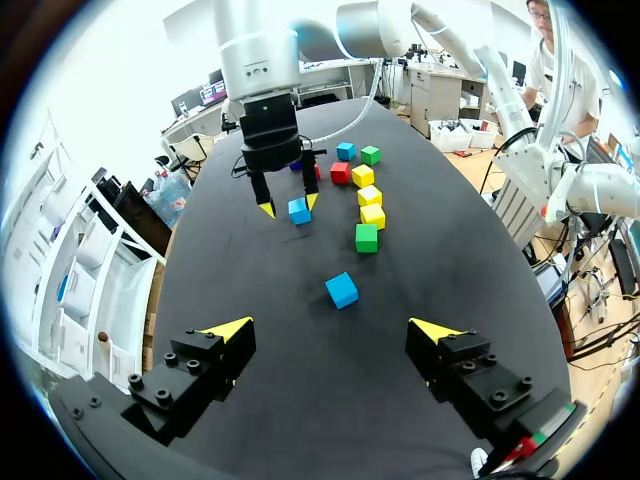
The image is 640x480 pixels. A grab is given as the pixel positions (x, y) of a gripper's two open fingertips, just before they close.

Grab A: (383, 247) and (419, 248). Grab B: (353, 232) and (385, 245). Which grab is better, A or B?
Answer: B

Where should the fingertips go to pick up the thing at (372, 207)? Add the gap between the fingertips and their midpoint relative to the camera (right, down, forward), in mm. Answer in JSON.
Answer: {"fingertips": [[352, 230], [389, 233]], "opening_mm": 58, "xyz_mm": [63, -20, 316]}

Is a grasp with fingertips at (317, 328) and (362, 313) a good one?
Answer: No

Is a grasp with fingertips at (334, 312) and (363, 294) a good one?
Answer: Yes

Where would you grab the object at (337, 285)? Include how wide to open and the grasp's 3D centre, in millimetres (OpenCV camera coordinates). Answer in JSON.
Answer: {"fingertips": [[325, 303], [361, 285]], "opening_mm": 52, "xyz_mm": [18, 64, 267]}

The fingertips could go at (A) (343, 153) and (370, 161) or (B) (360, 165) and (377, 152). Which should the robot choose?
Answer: B

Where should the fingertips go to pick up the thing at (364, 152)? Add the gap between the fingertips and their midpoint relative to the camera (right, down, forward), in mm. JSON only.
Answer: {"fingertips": [[357, 162], [383, 156]], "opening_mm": 62, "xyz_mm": [91, -188, 430]}

